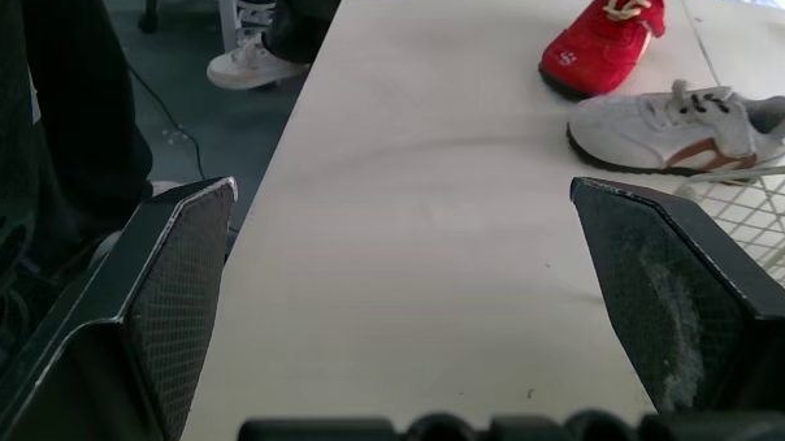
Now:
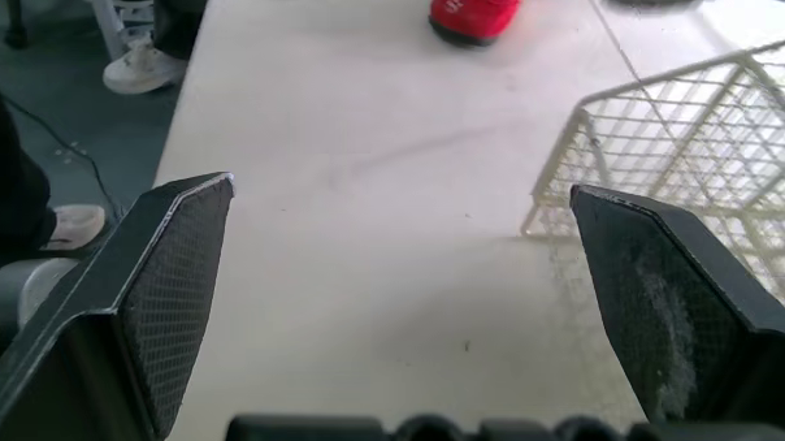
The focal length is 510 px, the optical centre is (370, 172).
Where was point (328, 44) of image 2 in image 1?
[438, 77]
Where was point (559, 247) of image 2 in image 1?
hidden
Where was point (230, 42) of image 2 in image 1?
[347, 62]
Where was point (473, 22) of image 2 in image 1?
[585, 78]
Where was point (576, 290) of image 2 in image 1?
hidden
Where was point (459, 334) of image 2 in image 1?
[524, 382]
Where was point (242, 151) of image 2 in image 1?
[344, 166]
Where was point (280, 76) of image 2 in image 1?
[388, 100]
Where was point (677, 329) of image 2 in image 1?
on the gripper
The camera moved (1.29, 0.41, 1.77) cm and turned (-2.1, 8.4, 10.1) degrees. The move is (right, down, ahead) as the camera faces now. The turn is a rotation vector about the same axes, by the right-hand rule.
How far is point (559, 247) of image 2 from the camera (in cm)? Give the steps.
In image 1: hidden, so can't triangulate
Estimated depth ≈ 31.0 cm
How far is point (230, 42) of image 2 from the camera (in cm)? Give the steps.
In image 1: (347, 62)
Lens distortion: small
With the camera's turn undone = (347, 62) rotated by (2.1, -8.4, -10.1) degrees = (250, 52)
Shift in x = 250 - 230 = 20 px
Pixels from centre = 250 - 370 = -120 px
Depth = (focal length × move right - pixels from centre × move ahead) / shift = (510 × 1.29 - (-120) × 1.77) / 20 = (657.9 - (-212.4)) / 20 = 870.3 / 20 = 43.5 cm
